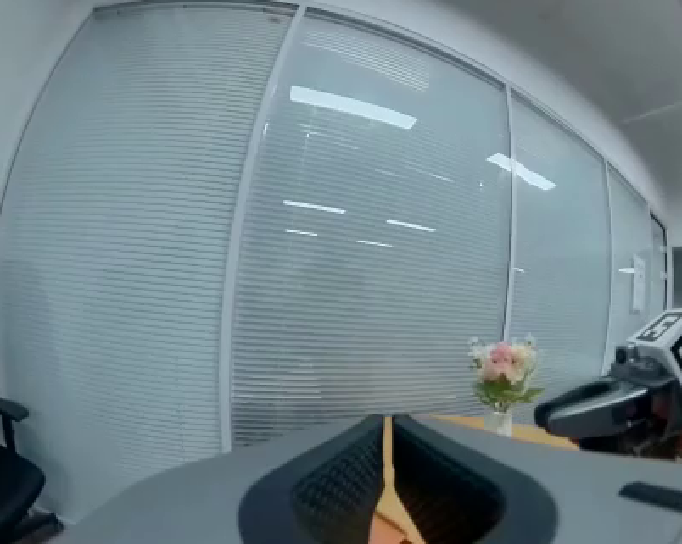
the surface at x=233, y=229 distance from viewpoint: 78cm
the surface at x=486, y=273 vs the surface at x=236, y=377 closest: the surface at x=236, y=377
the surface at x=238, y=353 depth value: 79cm
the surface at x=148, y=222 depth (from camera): 75cm
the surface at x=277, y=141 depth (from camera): 84cm
